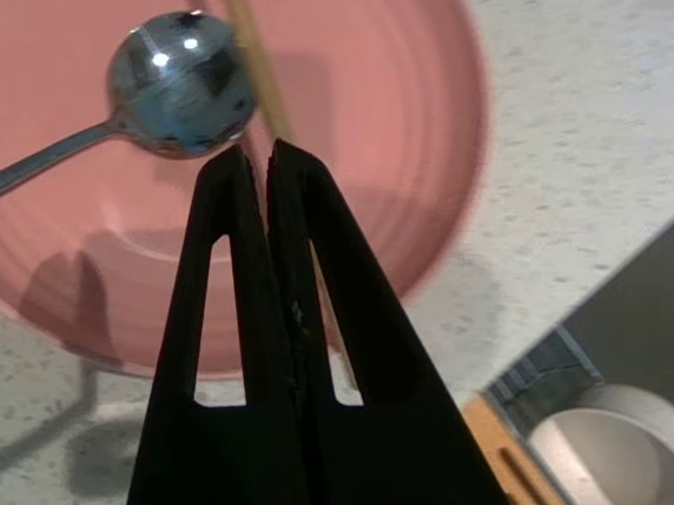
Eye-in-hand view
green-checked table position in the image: green-checked table not visible
